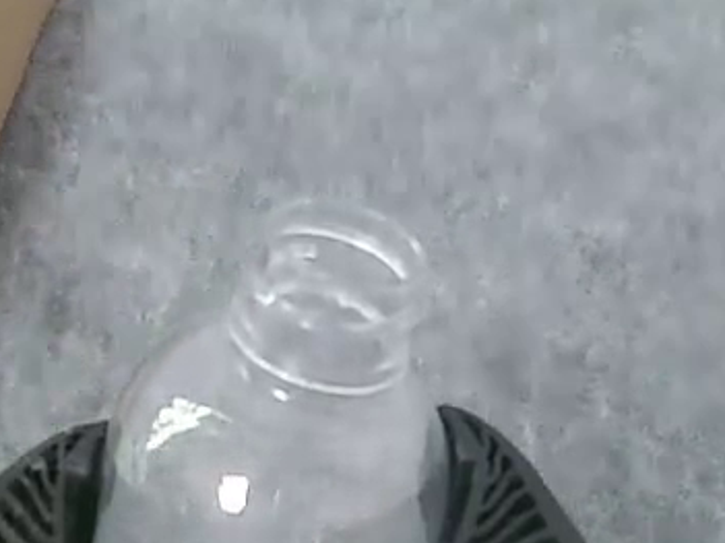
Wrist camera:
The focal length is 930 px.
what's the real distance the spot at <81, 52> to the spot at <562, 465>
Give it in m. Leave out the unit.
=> 0.222
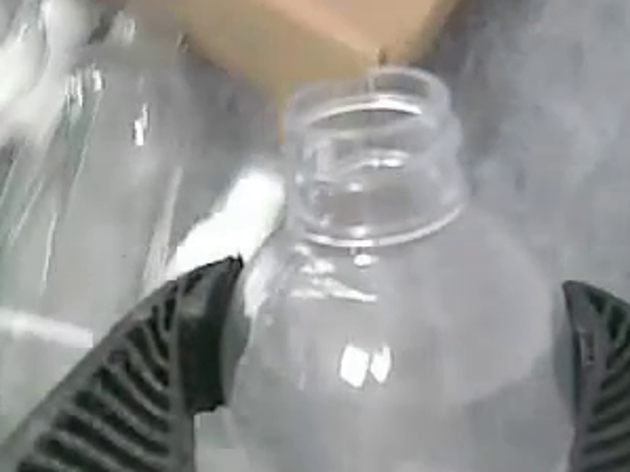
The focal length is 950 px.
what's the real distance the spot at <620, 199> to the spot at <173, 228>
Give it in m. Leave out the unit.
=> 0.136
